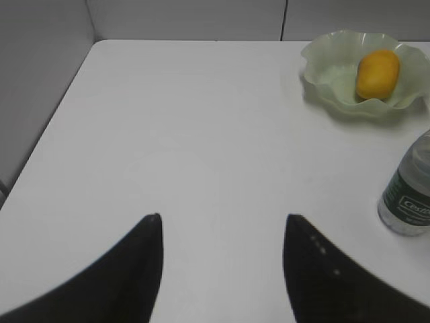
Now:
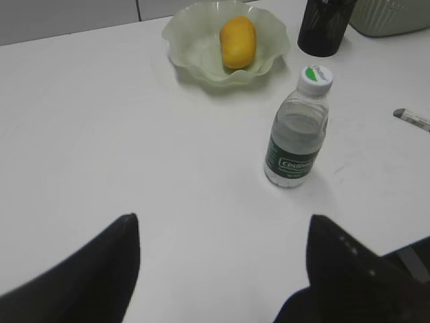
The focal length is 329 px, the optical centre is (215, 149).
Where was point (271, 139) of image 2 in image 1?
[398, 173]
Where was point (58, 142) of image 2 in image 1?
[184, 128]
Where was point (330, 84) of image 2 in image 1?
out of view
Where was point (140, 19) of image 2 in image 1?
[281, 39]
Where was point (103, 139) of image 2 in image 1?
[222, 135]
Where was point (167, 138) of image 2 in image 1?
[281, 149]
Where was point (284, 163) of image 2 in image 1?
[406, 202]
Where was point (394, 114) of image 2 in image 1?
out of view
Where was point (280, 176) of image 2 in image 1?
[396, 217]
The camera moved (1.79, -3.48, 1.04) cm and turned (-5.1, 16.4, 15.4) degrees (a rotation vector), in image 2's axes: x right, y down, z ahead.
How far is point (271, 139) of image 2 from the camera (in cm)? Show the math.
Same point in image 1: (398, 173)
Lens distortion: small
Without the rotation = (398, 173) rotated by (5.1, -16.4, -15.4) degrees = (286, 110)
Disparity in y = 110 - 139 = -29 px
Pixels from centre = 110 - 149 = -39 px
Depth = (focal length * move down - pixels from centre * move ahead) / disparity = (329 * (-3.48) - (-39) * 1.04) / (-29) = (-1144.92 - (-40.56)) / (-29) = -1104.36 / (-29) = 38.1 cm
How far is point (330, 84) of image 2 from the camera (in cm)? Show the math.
Same point in image 1: out of view, so can't triangulate
Depth ≈ 31.2 cm
